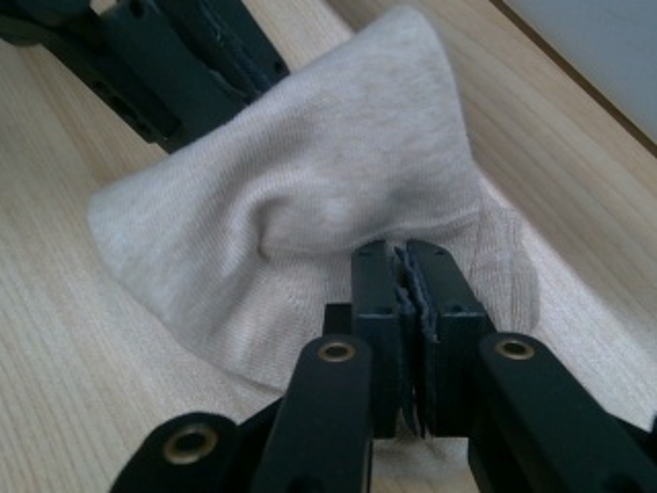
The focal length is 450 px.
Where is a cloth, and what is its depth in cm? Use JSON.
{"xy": [335, 169], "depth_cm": 9.1}
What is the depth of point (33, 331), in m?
0.12
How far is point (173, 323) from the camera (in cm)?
9.1
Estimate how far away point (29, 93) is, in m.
0.14
